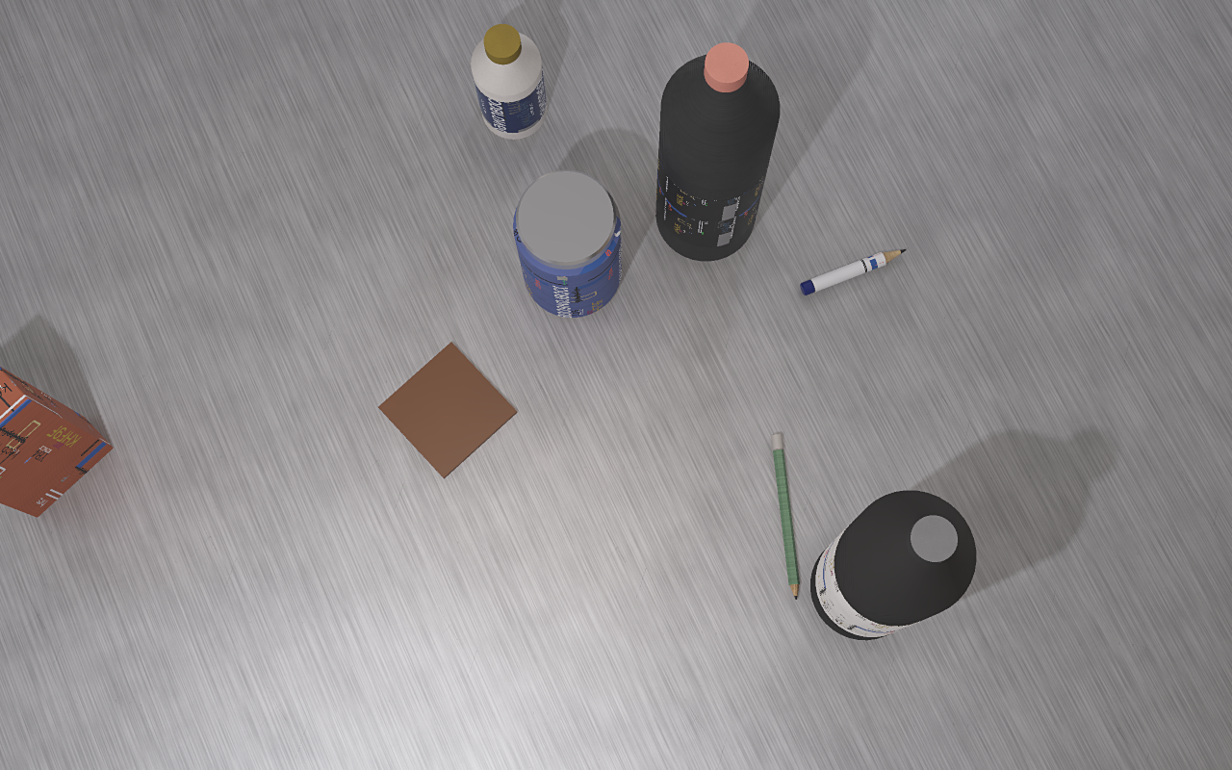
Question: Estimate how far from the lens the tile located at 448,410 is. Reply in plain English.
Answer: 1.33m or so.

Question: From where this photo was taken, how far away is the spot at pixel 395,418? Reply in plain English.
Answer: 1.32m.

Question: Where along the depth axis is the bottle located at 894,566, counting from the camera? Reply in plain English.
Answer: 1.03m, roughly.

Question: How far away does the pencil located at 785,513 sit from the point where this was shot? Reply in plain English.
Answer: It's 1.30m away.

